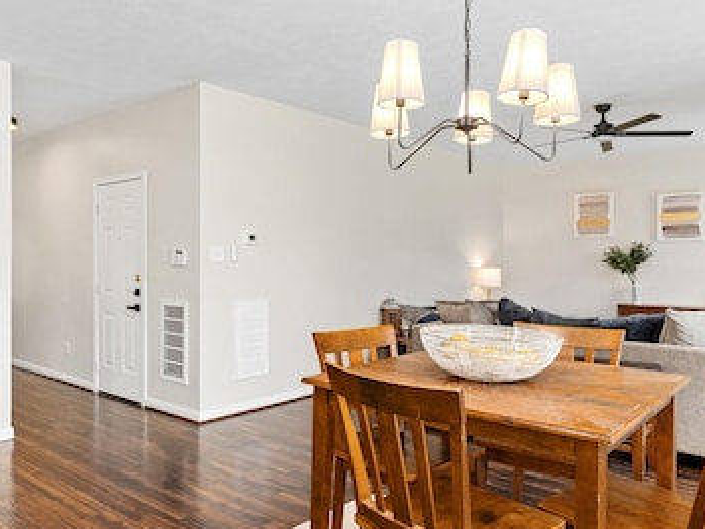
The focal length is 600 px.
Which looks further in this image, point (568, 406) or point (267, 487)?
point (267, 487)

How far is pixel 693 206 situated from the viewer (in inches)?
290

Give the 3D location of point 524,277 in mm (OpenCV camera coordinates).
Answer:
(2382, 186, 8581)

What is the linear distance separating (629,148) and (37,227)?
687 centimetres

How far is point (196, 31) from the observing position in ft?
11.7

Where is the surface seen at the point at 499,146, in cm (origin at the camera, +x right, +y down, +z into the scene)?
(171, -139, 718)

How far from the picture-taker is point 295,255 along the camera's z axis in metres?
5.41

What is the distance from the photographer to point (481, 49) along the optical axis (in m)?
3.87

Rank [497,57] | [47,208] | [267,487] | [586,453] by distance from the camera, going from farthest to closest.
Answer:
[47,208] → [497,57] → [267,487] → [586,453]

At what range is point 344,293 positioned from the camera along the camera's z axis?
5921mm

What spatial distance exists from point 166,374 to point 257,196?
5.46 feet

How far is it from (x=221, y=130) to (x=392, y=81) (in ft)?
9.28

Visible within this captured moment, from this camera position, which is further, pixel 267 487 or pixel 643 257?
pixel 643 257

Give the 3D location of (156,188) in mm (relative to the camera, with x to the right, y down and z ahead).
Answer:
(-1652, -634, 4951)

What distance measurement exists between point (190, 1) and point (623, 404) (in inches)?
110

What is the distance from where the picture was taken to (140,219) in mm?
5099

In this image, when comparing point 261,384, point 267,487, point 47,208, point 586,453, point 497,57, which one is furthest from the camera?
point 47,208

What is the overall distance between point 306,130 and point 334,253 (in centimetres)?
119

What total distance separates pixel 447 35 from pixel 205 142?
201cm

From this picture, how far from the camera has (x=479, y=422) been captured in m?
1.67

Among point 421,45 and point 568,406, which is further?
point 421,45

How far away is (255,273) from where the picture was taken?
504 centimetres

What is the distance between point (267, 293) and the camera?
16.9 feet
